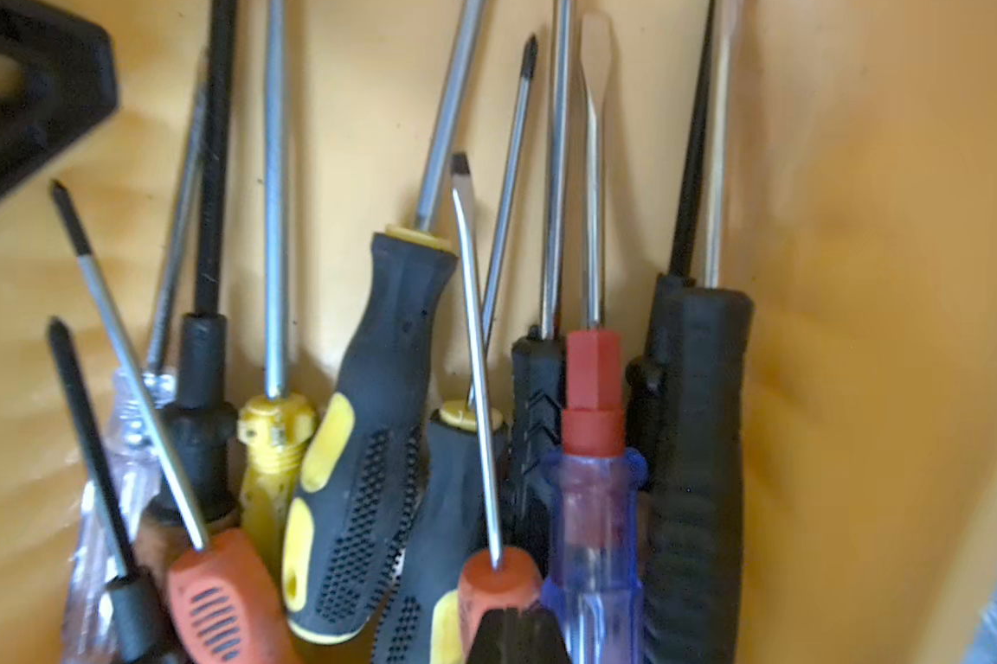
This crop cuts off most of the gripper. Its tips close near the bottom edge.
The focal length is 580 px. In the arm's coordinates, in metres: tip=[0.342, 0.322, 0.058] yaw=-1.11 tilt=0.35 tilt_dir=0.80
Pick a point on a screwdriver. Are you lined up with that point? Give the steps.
Screwdriver: at (359, 472)
Going straight down, the gripper lands at: (510, 581)
Gap right in the image ≈ -0.031 m
Gap up in the image ≈ 0.016 m
Image right, in the arm's axes = (cos(yaw), sin(yaw)) = (cos(-1.11), sin(-1.11)) = (0.445, -0.896)
Image up, in the arm's axes = (-sin(yaw), cos(yaw)) = (0.896, 0.445)
Move = gap right * image right + gap up * image up = -0.031 * (0.445, -0.896) + 0.016 * (0.896, 0.445) = (0.001, 0.035) m
Target = tip + move = (0.342, 0.322) + (0.001, 0.035) = (0.343, 0.357) m
Distance to move = sqrt(0.001^2 + 0.035^2) = 0.035 m
Lined up (within 0.02 m)? 0.035 >= 0.02, so no
